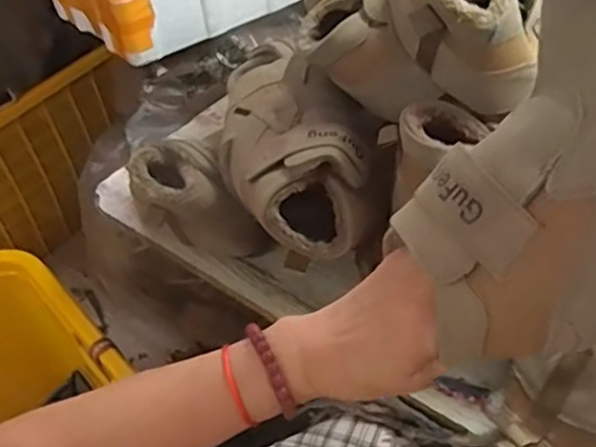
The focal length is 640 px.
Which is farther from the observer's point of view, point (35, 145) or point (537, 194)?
point (35, 145)

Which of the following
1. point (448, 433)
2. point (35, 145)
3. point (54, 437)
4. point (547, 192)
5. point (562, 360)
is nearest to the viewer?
point (547, 192)

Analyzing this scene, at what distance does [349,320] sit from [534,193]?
0.435 ft

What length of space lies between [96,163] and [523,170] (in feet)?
3.246

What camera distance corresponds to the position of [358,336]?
0.369 m

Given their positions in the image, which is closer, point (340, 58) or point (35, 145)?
point (340, 58)

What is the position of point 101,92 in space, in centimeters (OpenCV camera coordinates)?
(-45.2, -30.3, 155.0)

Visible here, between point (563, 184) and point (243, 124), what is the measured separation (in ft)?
1.404

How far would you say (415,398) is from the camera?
58.1 cm

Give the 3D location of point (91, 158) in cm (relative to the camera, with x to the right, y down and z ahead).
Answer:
(-36.3, -11.4, 118.2)

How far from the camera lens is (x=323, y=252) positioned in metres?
0.573

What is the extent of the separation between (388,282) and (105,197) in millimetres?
521

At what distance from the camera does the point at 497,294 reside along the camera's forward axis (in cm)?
31.5

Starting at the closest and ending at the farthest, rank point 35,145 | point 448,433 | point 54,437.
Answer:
point 54,437
point 448,433
point 35,145

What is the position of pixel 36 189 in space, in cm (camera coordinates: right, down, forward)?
(-57.2, -7.2, 147.6)

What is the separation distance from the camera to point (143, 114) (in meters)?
1.056

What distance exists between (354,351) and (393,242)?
0.244ft

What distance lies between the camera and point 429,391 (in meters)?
0.585

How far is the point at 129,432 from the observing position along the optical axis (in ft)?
1.227

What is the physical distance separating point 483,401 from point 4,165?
1121 mm

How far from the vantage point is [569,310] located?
0.300m

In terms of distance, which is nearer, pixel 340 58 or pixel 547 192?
pixel 547 192

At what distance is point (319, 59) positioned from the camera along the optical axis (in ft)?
1.972
